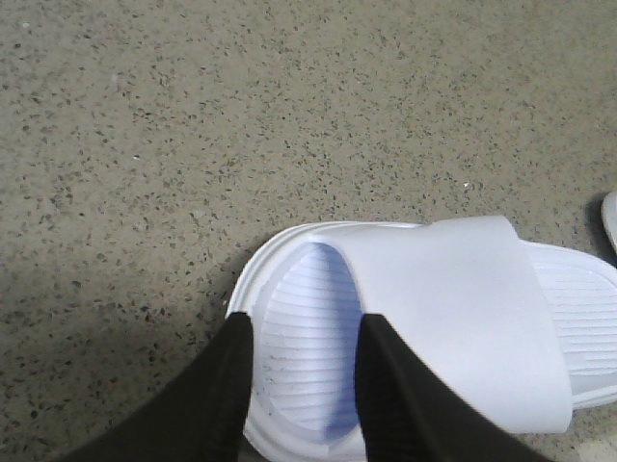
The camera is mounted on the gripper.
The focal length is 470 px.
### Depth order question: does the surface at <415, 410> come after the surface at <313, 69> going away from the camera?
no

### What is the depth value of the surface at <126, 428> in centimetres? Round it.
7

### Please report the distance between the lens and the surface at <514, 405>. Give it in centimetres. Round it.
18

